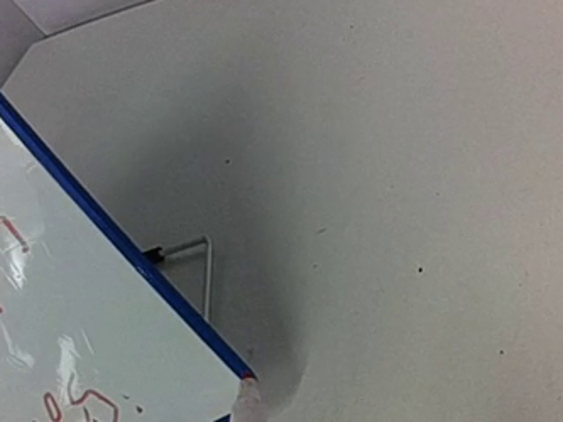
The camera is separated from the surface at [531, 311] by 26.4 centimeters.
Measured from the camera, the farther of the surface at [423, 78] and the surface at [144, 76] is the surface at [144, 76].
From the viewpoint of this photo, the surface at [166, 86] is 54.0 centimeters away.
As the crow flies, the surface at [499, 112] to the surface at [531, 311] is 13.6 centimeters.
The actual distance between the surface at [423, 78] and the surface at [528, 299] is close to 18.3 centimeters.
